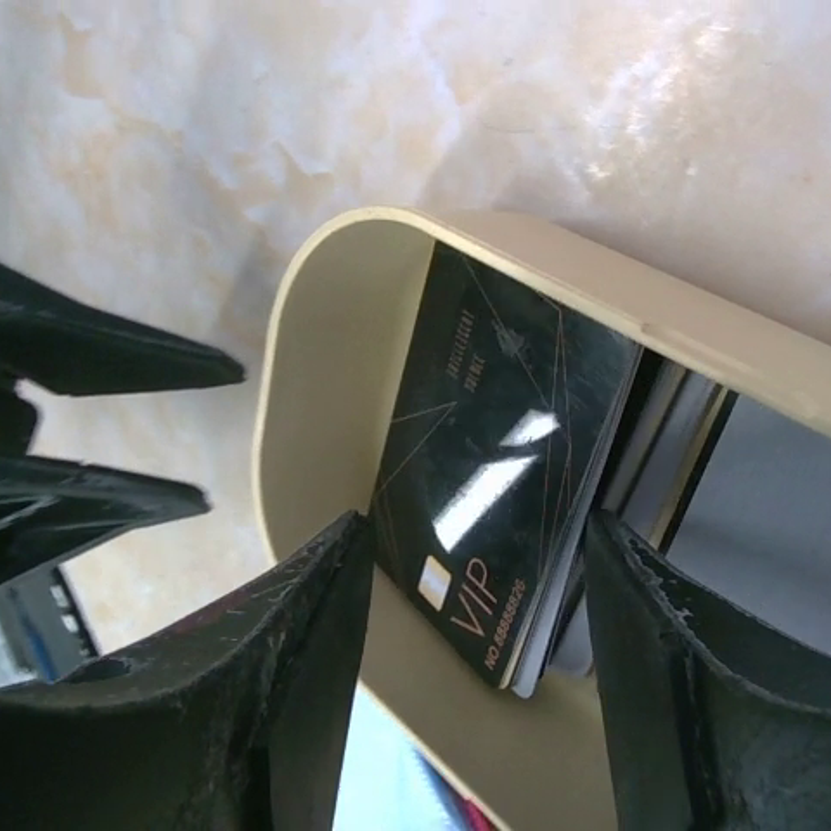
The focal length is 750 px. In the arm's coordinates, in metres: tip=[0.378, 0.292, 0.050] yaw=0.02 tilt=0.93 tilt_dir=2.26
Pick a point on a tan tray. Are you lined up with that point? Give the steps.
Tan tray: pixel (515, 748)
Where the gripper would land, going straight down: (498, 516)
Error right in the image ~ 0.009 m
Error up in the image ~ -0.047 m
Image right, in the arm's axes = (cos(yaw), sin(yaw)) = (cos(0.02), sin(0.02)) = (1.000, 0.020)
Image up, in the arm's axes = (-sin(yaw), cos(yaw)) = (-0.020, 1.000)
Move = error right * image right + error up * image up = 0.009 * (1.000, 0.020) + (-0.047) * (-0.020, 1.000) = (0.010, -0.047) m
Target = tip + move = (0.378, 0.292) + (0.010, -0.047) = (0.388, 0.245) m
Length of the move = sqrt(0.010**2 + (-0.047)**2) = 0.048 m
Lined up (within 0.02 m)? 0.048 >= 0.02, so no
